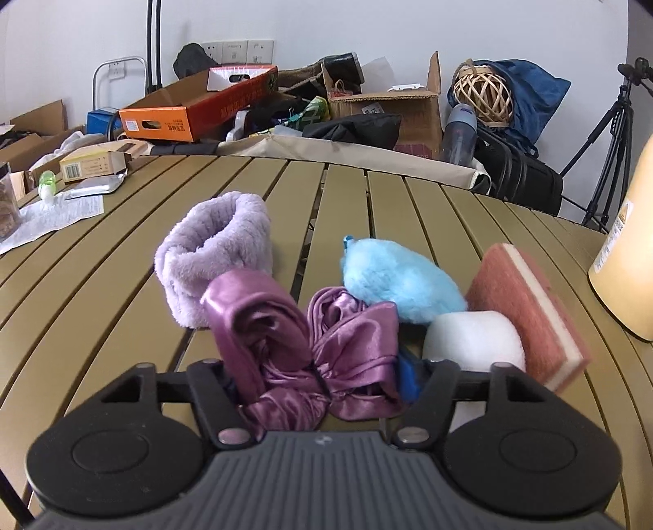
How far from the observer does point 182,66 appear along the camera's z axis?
0.745m

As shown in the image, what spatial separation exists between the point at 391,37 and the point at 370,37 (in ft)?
0.221

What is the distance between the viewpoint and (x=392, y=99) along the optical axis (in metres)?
0.540

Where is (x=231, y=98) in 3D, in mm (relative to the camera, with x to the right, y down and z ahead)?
(-196, -345, 544)

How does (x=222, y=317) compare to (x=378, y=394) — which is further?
(x=378, y=394)

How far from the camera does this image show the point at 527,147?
69.5cm

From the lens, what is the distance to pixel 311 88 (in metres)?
0.746

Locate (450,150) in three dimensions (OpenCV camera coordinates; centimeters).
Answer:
(25.1, -23.3, 55.3)

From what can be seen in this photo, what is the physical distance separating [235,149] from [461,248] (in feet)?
1.335

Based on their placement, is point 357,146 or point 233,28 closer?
point 357,146

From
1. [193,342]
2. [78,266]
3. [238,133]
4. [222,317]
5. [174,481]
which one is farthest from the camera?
[238,133]

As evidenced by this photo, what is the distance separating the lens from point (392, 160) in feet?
1.569

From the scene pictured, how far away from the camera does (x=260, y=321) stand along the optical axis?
11.3cm

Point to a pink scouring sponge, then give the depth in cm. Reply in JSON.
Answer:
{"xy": [532, 310], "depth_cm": 12.7}

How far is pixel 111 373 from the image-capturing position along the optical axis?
0.142m

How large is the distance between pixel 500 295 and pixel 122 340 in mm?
237

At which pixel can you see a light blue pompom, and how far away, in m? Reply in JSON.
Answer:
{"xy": [401, 281], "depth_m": 0.168}

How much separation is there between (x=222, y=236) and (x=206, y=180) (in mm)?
251

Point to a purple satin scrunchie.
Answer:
(302, 346)

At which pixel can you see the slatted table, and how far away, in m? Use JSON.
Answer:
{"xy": [409, 212], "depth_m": 0.353}

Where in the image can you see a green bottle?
(47, 183)

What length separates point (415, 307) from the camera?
16.1cm

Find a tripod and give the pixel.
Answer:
(609, 154)
